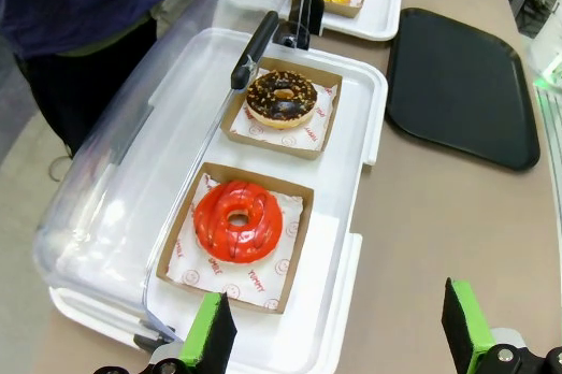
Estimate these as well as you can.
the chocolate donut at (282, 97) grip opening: 91 mm.
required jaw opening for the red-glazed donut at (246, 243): 91 mm.
